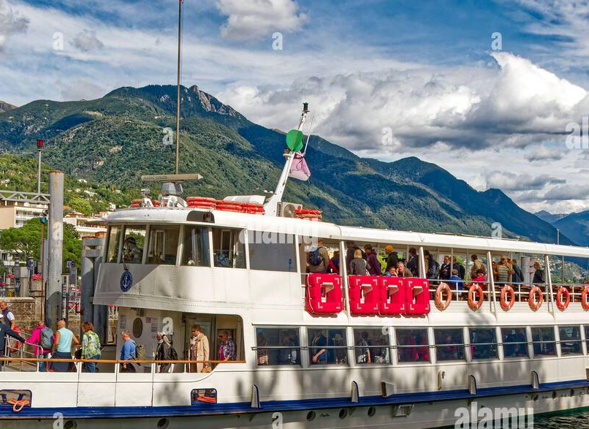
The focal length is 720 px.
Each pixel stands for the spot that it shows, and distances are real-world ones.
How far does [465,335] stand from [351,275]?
13.3 feet

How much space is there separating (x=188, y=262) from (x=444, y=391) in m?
7.69

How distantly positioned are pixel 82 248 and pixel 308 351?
915cm

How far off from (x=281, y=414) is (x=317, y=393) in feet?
3.31

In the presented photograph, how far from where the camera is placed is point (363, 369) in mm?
17395

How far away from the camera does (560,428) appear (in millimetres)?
20646

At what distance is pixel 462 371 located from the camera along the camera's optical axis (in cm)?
1917

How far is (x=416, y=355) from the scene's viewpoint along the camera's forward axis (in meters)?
18.5

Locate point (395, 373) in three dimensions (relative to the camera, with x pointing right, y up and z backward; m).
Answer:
(2.54, -4.00, -17.96)

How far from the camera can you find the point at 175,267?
1596 centimetres

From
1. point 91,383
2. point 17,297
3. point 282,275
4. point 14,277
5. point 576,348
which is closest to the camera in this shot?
point 91,383

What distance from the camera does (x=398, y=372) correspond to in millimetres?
17997

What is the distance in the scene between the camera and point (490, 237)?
21.9 m

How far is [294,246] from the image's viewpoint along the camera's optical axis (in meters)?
17.4

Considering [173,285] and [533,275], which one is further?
[533,275]

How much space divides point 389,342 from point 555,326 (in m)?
6.66

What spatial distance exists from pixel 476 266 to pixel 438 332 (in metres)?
3.00

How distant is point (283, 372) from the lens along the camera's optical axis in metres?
16.3

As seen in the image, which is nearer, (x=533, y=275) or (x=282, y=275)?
(x=282, y=275)

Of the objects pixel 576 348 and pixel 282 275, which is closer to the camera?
pixel 282 275

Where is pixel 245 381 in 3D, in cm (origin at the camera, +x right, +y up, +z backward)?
(-109, -370, -1574)

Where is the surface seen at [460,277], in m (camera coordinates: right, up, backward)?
(4.82, -1.83, -20.99)

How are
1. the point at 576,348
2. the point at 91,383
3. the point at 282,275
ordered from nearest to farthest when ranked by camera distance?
1. the point at 91,383
2. the point at 282,275
3. the point at 576,348
